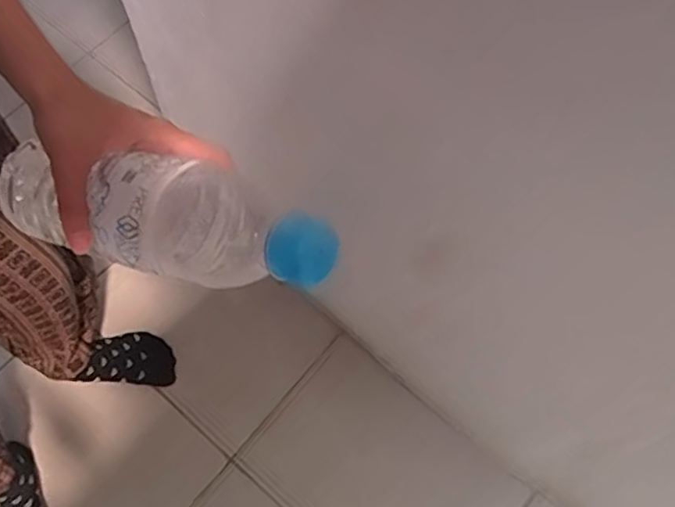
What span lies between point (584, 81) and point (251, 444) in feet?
2.686

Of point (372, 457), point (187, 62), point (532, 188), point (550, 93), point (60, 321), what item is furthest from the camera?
point (372, 457)

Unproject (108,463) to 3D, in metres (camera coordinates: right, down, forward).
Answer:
(-0.367, 0.335, 0.977)

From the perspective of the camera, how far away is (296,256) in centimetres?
27.0

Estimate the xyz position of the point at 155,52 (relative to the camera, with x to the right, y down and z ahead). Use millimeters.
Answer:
(-223, -245, 751)

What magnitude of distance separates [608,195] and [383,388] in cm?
69.1

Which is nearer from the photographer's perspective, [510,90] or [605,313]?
[510,90]

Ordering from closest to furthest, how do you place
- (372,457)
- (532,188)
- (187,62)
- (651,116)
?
(651,116) < (532,188) < (187,62) < (372,457)

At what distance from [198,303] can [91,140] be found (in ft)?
2.502

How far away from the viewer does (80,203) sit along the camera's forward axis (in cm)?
32.1

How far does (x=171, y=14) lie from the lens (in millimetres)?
643

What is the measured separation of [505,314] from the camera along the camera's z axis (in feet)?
1.972

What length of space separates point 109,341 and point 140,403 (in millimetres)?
115

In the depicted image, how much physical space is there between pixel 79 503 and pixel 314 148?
70.4 centimetres

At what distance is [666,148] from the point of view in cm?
35.9

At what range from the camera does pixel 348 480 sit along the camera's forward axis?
1008mm

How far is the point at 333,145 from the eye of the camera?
0.574 m

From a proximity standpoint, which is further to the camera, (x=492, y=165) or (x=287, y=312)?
(x=287, y=312)

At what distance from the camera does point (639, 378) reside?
1.762 ft

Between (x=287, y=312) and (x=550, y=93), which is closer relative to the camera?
(x=550, y=93)

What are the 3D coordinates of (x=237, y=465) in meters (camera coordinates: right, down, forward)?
(-0.161, 0.342, 0.995)

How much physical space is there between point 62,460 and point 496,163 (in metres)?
0.847

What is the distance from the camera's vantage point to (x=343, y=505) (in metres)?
0.991
